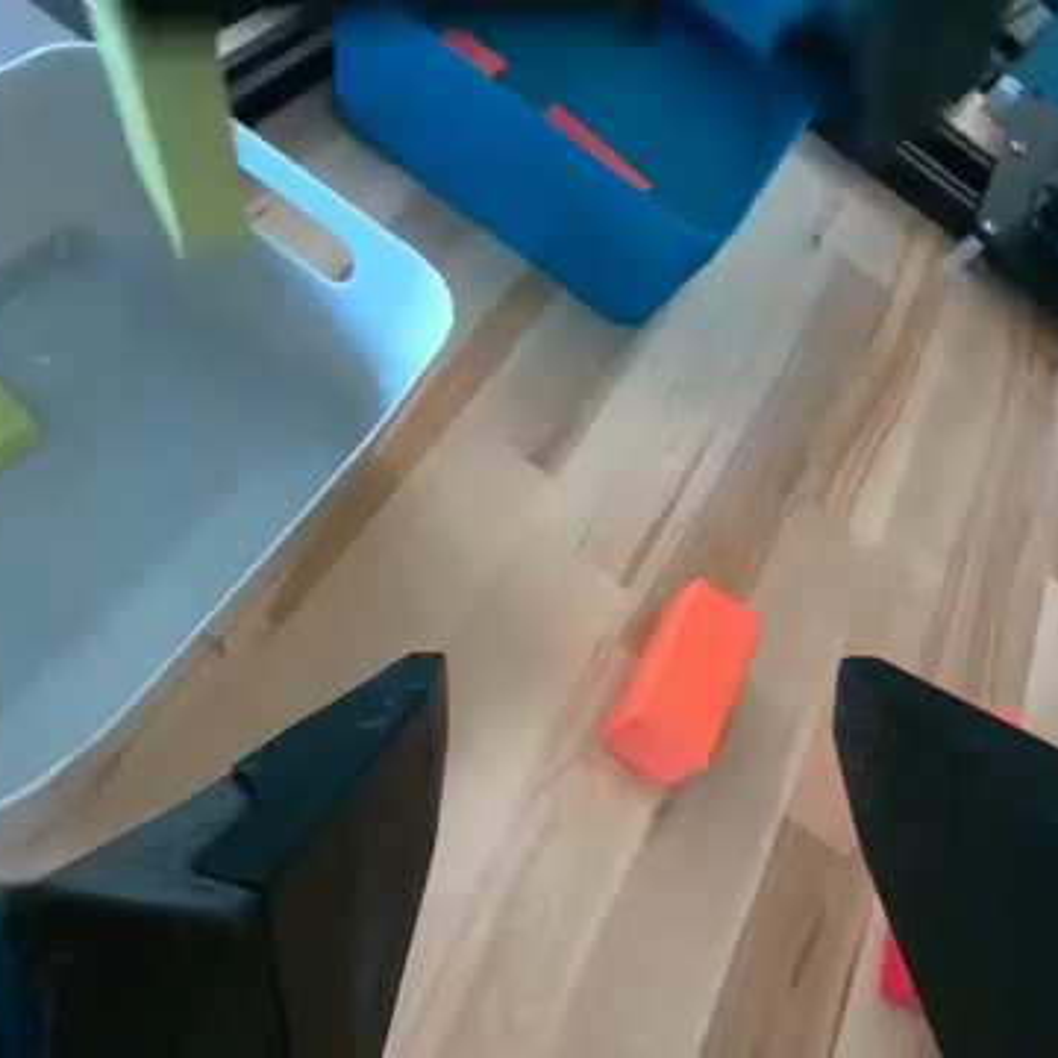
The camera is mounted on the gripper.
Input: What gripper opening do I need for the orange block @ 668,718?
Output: around 3.3 centimetres
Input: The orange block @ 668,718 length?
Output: around 6.6 centimetres
